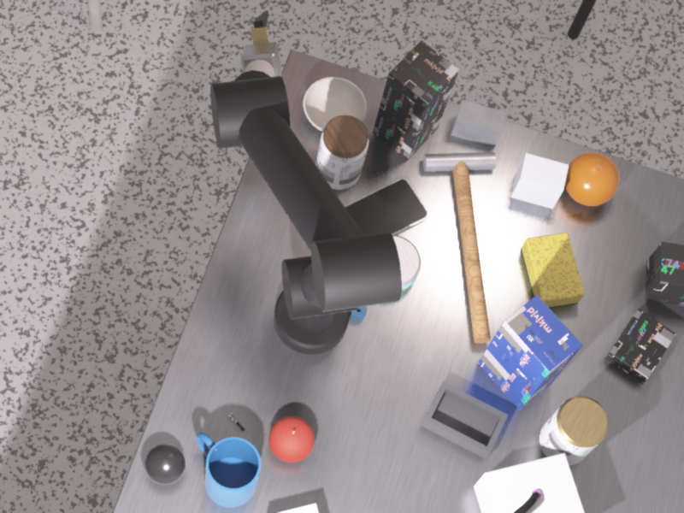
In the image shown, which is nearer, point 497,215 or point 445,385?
point 445,385

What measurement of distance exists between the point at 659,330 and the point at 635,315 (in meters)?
0.042

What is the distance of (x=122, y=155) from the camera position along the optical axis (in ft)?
10.297

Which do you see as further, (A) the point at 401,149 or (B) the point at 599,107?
(B) the point at 599,107

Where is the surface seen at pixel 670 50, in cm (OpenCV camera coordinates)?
(78.7, -49.5, 339.8)

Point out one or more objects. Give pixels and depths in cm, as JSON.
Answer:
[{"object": "block", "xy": [539, 180], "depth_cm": 214.5}, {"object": "jar", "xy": [342, 151], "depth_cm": 206.8}]

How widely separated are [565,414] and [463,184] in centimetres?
41.1

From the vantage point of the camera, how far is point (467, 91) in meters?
3.295

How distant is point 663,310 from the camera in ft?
7.082

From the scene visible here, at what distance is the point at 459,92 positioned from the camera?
3291mm

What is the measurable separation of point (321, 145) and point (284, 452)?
456 millimetres

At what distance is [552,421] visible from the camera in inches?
78.13

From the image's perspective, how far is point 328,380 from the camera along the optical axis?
2.060 meters

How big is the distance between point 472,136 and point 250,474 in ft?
2.095

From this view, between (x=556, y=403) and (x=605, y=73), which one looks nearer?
(x=556, y=403)

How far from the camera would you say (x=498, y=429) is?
2.027m

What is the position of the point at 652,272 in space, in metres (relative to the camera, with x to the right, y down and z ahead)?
(0.469, 0.024, 2.142)

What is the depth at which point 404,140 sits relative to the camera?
2.168 m
